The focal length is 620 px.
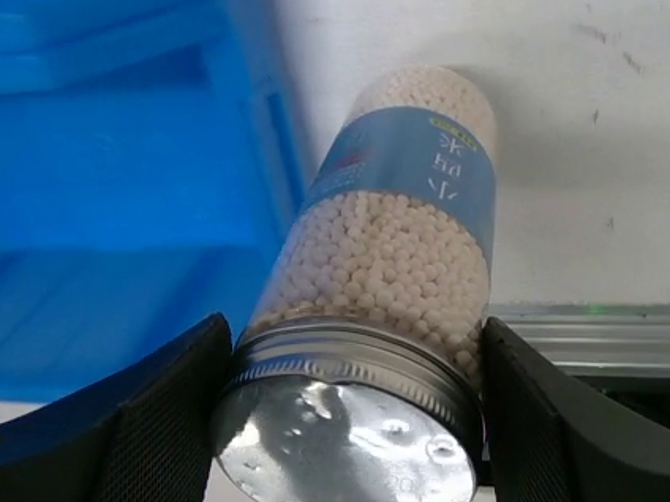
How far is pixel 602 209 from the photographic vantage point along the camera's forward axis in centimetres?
28.5

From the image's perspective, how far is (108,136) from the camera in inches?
12.93

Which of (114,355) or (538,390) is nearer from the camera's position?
(538,390)

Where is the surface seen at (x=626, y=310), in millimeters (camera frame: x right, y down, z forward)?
(154, 31, 315)

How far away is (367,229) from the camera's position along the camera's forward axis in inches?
5.82

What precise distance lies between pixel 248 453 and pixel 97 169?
0.833ft

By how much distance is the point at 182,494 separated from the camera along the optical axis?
0.120m

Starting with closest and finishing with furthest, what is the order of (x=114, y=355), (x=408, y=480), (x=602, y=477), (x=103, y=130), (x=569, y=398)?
(x=602, y=477), (x=569, y=398), (x=408, y=480), (x=114, y=355), (x=103, y=130)

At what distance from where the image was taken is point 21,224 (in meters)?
0.379

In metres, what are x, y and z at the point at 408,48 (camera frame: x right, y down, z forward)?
(0.032, -0.088, 0.267)

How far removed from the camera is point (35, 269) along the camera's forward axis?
0.368 metres

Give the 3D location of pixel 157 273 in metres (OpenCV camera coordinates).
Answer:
(-0.095, 0.012, 0.339)

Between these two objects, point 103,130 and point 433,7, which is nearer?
point 433,7

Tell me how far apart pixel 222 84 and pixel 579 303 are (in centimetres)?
21.1

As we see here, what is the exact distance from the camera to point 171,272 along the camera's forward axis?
1.108 ft

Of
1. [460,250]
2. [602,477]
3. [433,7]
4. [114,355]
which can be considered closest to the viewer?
[602,477]

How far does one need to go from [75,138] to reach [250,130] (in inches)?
5.28

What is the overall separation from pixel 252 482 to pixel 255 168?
0.487 ft

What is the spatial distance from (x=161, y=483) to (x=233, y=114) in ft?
0.539

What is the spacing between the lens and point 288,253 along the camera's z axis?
0.508 ft

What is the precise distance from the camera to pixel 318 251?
14.6cm

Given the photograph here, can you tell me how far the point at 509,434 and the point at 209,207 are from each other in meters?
0.249

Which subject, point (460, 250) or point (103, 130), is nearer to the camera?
point (460, 250)
